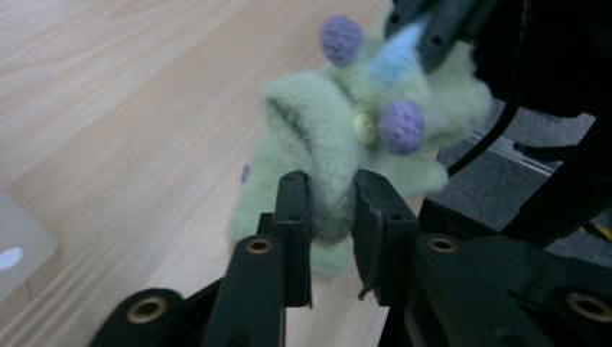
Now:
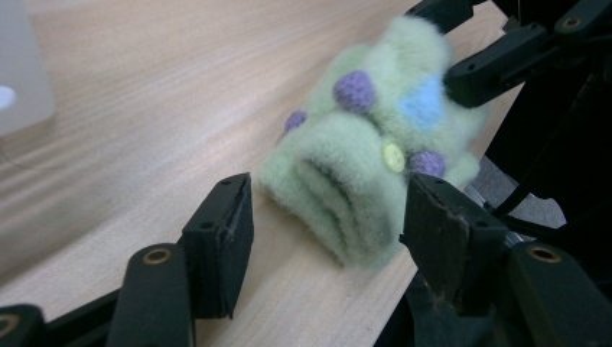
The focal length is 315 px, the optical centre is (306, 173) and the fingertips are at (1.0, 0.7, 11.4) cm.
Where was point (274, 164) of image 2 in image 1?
[235, 219]
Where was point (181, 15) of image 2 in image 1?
[134, 121]
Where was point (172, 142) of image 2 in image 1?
[155, 231]
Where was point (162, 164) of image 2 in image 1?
[152, 252]
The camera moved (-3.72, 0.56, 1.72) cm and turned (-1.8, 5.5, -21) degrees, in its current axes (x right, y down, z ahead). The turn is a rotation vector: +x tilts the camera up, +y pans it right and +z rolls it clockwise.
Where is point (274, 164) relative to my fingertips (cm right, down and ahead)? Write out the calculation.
Same point in image 1: (235, 219)
Lens distortion: small
Without the rotation = (235, 219) rotated by (1.8, -5.5, 21) degrees = (193, 176)
Shift in x = 193 - 274 = -81 px
Pixels from centre = 193 - 306 = -113 px
Depth = (focal length * move right - pixels from centre * move ahead) / shift = (315 * (-3.72) - (-113) * 1.72) / (-81) = (-1171.8 - (-194.36)) / (-81) = -977.44 / (-81) = 12.1 cm
Right of the camera = (x - centre x) * depth / focal length = (274 - 306) * 12.1 / 315 = -1.2 cm
Down from the camera = (y - centre y) * depth / focal length = (164 - 173) * 12.1 / 315 = -0.3 cm
Offset = (right, down, depth) - fingertips = (-1.2, -0.3, 12.1) - (1.0, 0.7, 11.4) = (-2.2, -1.0, 0.7) cm
Would closing now pinch that exact spot? maybe
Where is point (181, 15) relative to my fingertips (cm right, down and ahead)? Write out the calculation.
Same point in image 1: (134, 121)
Lens distortion: small
Without the rotation = (134, 121) rotated by (1.8, -5.5, 21) degrees = (126, 40)
Shift in x = 126 - 181 = -55 px
Pixels from centre = 126 - 306 = -180 px
Depth = (focal length * move right - pixels from centre * move ahead) / shift = (315 * (-3.72) - (-180) * 1.72) / (-55) = (-1171.8 - (-309.6)) / (-55) = -862.2 / (-55) = 15.7 cm
Right of the camera = (x - centre x) * depth / focal length = (181 - 306) * 15.7 / 315 = -6.2 cm
Down from the camera = (y - centre y) * depth / focal length = (15 - 173) * 15.7 / 315 = -7.9 cm
Offset = (right, down, depth) - fingertips = (-6.2, -7.9, 15.7) - (1.0, 0.7, 11.4) = (-7.2, -8.6, 4.3) cm
Would closing now pinch that exact spot? no
